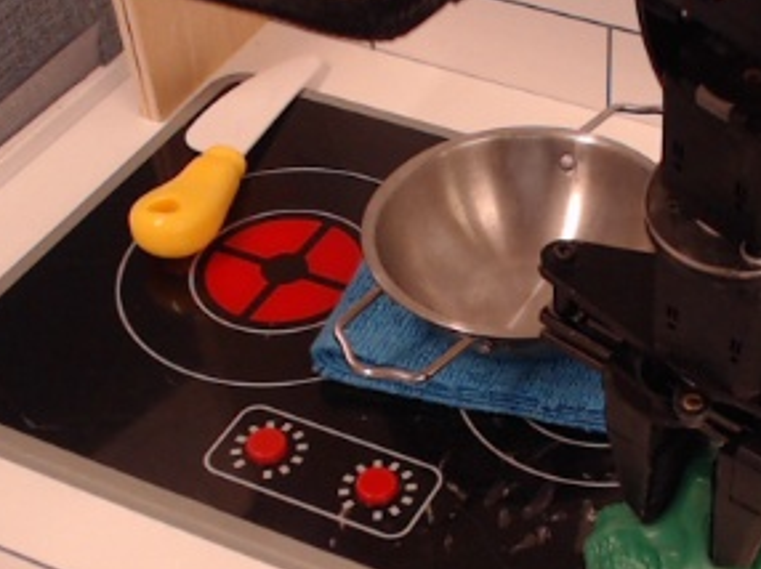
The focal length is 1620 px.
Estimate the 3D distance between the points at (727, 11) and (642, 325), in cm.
12.7
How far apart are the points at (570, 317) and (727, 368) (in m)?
0.056
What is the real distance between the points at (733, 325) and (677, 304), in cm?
1.4
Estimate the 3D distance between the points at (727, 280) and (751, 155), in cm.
2.9
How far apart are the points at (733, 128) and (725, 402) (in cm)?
9.3
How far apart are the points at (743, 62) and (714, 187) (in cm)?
2.5
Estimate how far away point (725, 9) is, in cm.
24.8
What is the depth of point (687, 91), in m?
0.303
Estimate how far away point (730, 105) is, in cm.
29.7
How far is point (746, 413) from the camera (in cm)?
37.5
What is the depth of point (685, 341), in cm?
35.5
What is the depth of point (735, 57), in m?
0.305
